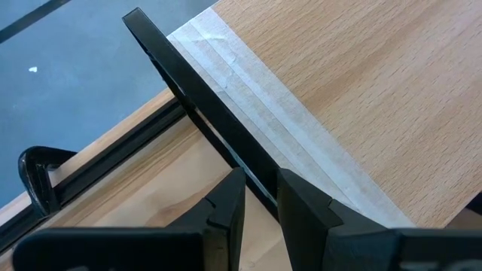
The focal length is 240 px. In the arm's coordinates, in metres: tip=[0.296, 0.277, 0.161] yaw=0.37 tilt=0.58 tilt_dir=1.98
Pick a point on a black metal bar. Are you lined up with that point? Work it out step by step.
Black metal bar: at (258, 158)
Going straight down, the gripper lands at: (265, 180)
Offset right in the picture ≈ -0.004 m
Offset up in the picture ≈ 0.010 m
Picture right, in the arm's axes = (cos(yaw), sin(yaw)) = (cos(0.37), sin(0.37)) = (0.932, 0.362)
Picture up, in the arm's axes = (-sin(yaw), cos(yaw)) = (-0.362, 0.932)
Move = offset right × picture right + offset up × picture up = -0.004 × (0.932, 0.362) + 0.010 × (-0.362, 0.932) = (-0.007, 0.008) m
Goal = tip + move = (0.296, 0.277) + (-0.007, 0.008) = (0.289, 0.285) m
Length of the move = √((-0.007)² + 0.008²) = 0.011 m
Lined up (within 0.02 m)? 0.011 < 0.02, so yes
